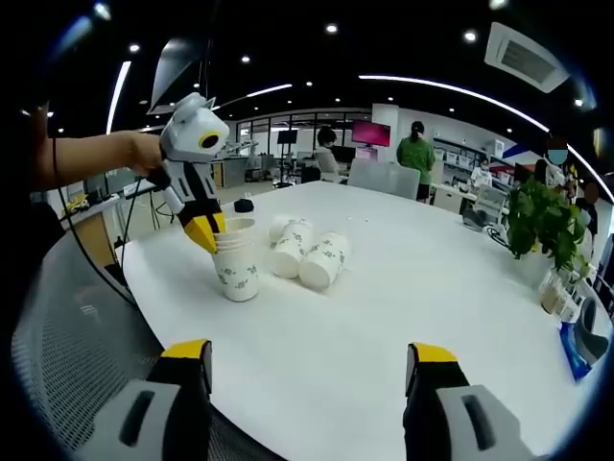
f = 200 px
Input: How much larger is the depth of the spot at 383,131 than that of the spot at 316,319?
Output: About 232.8 centimeters
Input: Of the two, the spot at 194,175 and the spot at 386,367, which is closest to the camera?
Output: The spot at 386,367
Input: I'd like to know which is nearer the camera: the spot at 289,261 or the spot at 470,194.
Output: The spot at 289,261
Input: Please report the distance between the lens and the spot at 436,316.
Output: About 25.3 centimeters
